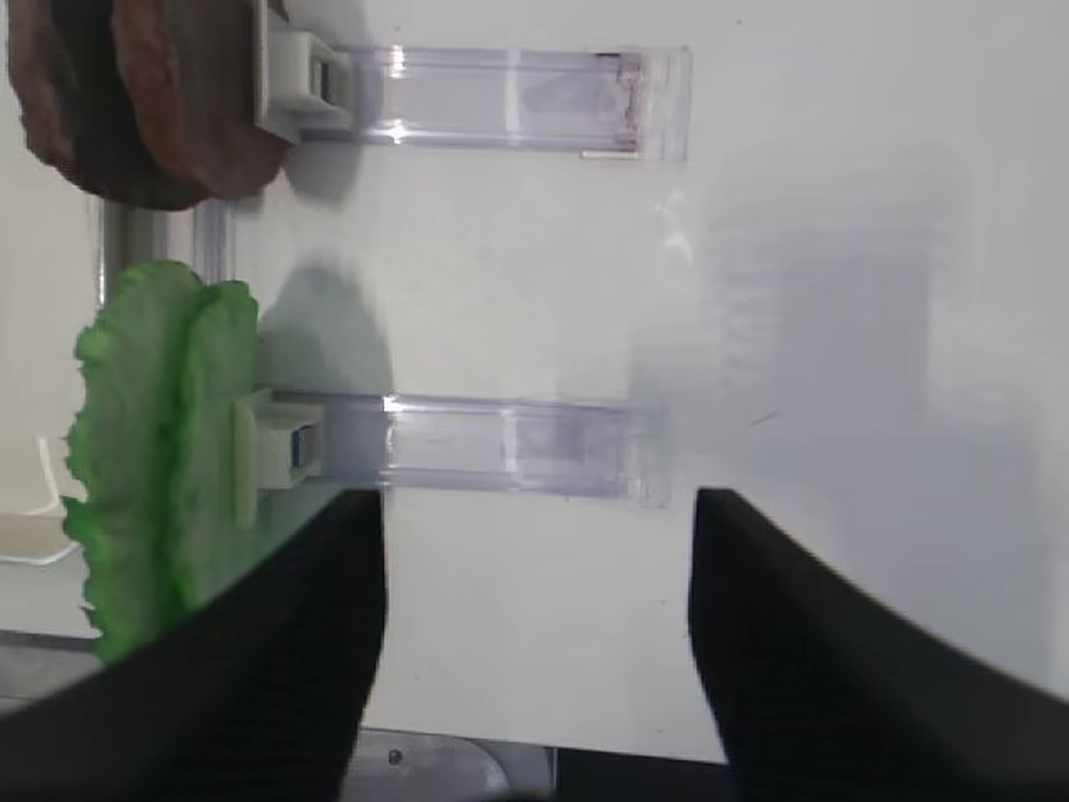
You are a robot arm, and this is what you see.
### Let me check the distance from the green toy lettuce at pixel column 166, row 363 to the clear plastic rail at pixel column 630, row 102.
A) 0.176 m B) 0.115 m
A) 0.176 m

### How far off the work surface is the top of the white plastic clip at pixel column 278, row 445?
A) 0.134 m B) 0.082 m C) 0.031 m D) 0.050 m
D) 0.050 m

